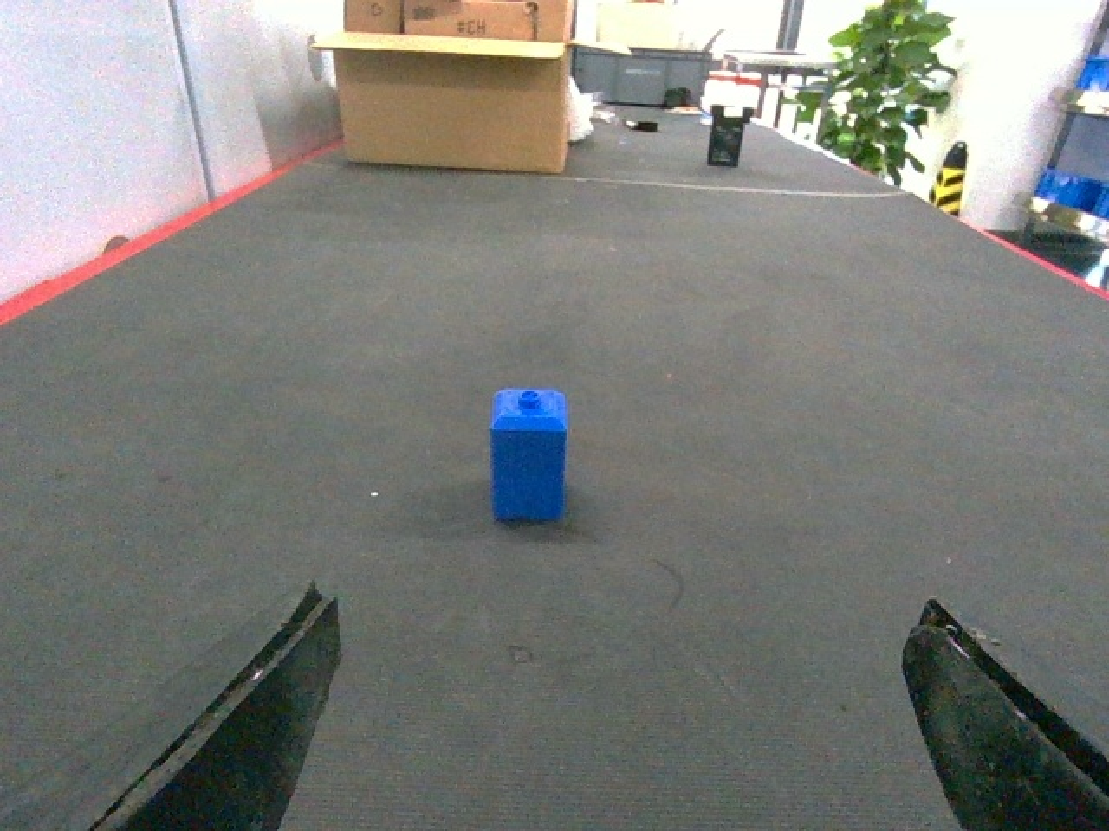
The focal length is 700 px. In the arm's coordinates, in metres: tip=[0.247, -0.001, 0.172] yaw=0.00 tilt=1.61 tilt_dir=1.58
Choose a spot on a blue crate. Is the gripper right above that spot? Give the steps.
Blue crate: at (529, 425)
Where the gripper would land: below the image
Error right in the image ≈ -0.025 m
Error up in the image ≈ 0.294 m
Image right, in the arm's axes = (cos(yaw), sin(yaw)) = (cos(0.00), sin(0.00)) = (1.000, 0.000)
Image up, in the arm's axes = (-sin(yaw), cos(yaw)) = (0.000, 1.000)
Move = error right * image right + error up * image up = -0.025 * (1.000, 0.000) + 0.294 * (0.000, 1.000) = (-0.025, 0.294) m
New position = tip + move = (0.247, -0.001) + (-0.025, 0.294) = (0.222, 0.293) m
Distance to move = sqrt((-0.025)^2 + 0.294^2) = 0.295 m
Lined up (within 0.02 m)? 0.295 >= 0.02, so no
